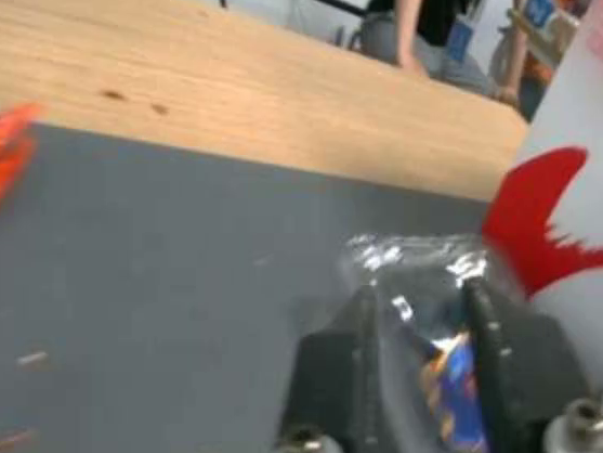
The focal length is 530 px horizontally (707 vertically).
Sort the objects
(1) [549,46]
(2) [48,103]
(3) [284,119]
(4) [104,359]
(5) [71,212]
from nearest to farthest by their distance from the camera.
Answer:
(4) [104,359] → (5) [71,212] → (2) [48,103] → (3) [284,119] → (1) [549,46]

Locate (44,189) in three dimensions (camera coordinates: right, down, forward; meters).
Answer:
(-0.127, -0.013, 0.287)

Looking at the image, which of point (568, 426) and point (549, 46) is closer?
point (568, 426)

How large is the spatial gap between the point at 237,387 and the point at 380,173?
0.815 ft

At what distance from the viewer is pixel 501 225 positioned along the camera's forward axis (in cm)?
39.9

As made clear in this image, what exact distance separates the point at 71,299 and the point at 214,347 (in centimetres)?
6.2

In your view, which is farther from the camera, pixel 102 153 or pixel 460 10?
pixel 460 10

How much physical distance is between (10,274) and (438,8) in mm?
1743

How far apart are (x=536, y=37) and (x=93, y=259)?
1470mm

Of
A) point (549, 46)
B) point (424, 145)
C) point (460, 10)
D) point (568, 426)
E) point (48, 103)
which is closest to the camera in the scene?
point (568, 426)

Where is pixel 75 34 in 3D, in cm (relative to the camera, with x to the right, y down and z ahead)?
(-16.0, -10.3, 41.5)

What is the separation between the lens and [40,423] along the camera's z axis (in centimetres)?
19.9

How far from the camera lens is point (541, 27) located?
4.738 feet

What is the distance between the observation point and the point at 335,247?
345 mm

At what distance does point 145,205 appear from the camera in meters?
0.307

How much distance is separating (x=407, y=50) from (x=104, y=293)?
58.54 inches

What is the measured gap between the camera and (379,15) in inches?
67.52

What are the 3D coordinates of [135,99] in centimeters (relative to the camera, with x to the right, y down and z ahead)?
(-10.9, -6.4, 38.2)

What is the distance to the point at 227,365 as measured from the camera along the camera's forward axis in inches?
9.72

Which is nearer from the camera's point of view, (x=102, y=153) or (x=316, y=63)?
(x=102, y=153)

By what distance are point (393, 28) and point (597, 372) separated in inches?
55.48

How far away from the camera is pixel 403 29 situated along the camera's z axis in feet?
5.248

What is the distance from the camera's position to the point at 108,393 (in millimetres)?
217
